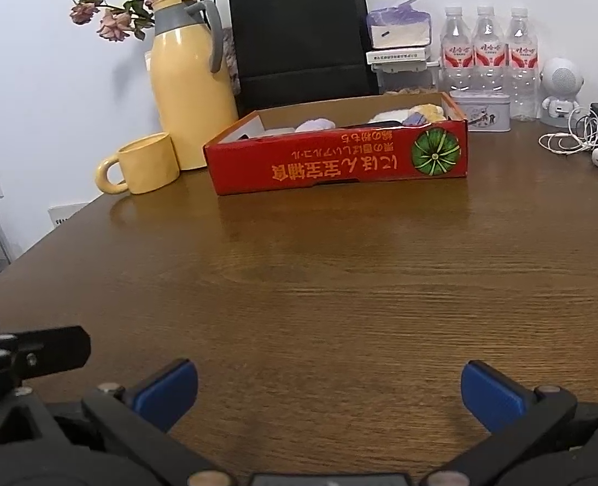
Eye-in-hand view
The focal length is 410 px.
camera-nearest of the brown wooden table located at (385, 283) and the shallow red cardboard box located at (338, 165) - The brown wooden table.
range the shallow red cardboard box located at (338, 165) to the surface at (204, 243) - 7.1 in.
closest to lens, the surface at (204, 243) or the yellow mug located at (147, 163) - The surface at (204, 243).
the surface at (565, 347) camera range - 8.0 in.
